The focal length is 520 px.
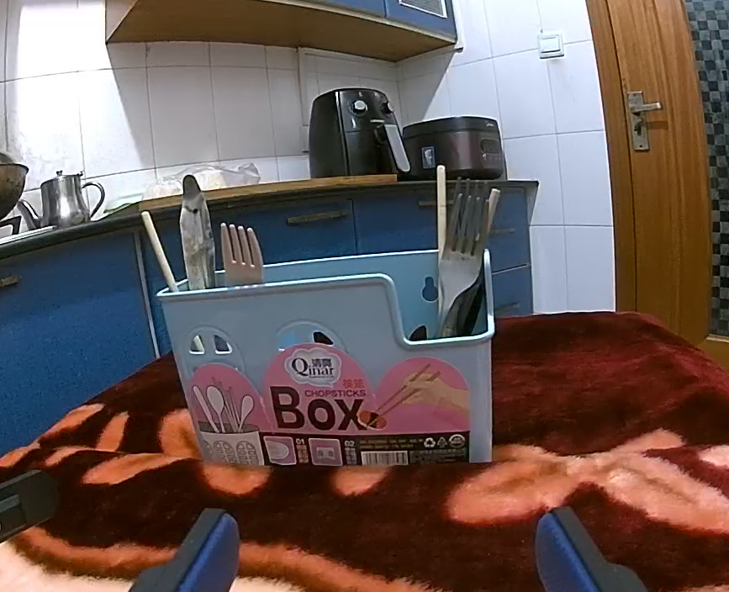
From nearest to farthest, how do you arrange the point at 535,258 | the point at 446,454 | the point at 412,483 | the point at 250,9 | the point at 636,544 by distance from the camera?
the point at 636,544, the point at 412,483, the point at 446,454, the point at 250,9, the point at 535,258

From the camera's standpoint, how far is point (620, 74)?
129.3 centimetres

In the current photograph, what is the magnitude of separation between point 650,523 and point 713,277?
1361mm

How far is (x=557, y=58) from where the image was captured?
1.421 metres

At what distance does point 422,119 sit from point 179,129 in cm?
90.2

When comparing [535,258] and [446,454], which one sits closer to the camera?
[446,454]

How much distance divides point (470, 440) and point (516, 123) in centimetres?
152.3

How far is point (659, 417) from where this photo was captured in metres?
0.287

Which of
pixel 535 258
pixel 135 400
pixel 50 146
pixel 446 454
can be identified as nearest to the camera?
pixel 446 454

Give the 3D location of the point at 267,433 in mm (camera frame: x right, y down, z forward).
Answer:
(-57, 78, 288)

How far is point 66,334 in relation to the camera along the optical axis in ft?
2.239

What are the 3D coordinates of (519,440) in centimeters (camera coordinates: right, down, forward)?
(9.9, 9.0, 31.0)

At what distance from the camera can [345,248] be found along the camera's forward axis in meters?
1.070

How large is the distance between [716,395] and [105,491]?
1.306 feet

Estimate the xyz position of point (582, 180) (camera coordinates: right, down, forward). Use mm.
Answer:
(656, -374, 1461)

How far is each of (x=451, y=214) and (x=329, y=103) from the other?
3.802ft

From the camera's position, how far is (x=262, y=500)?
0.243 meters

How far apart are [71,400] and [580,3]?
166.2cm

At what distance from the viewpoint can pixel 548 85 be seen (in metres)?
1.469

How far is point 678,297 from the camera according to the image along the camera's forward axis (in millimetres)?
1304

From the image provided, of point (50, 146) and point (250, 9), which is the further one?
point (250, 9)

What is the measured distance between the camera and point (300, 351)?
0.268 m
